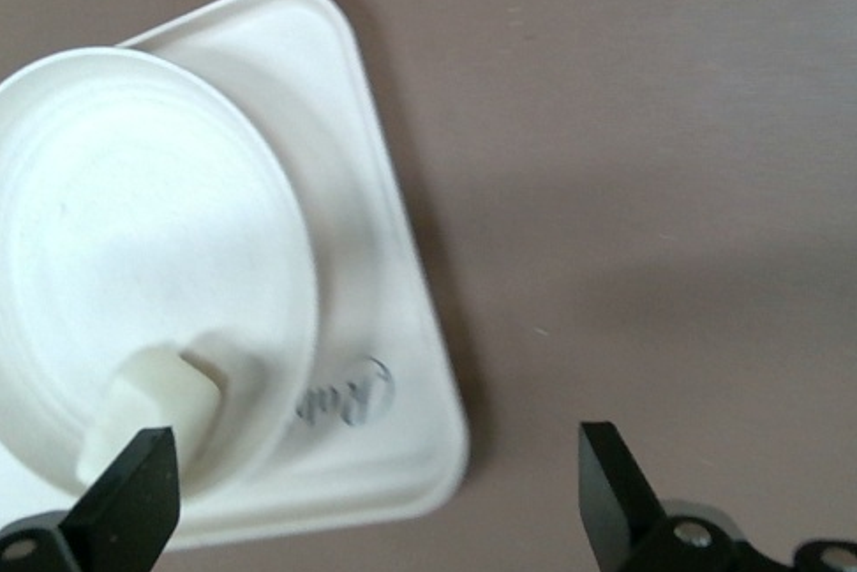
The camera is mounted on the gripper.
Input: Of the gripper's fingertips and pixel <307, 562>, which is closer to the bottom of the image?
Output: Pixel <307, 562> is closer to the bottom edge than the gripper's fingertips.
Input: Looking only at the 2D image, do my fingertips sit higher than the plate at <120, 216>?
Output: No.
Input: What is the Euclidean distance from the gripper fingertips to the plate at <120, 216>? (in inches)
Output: About 7.6 inches straight-line.
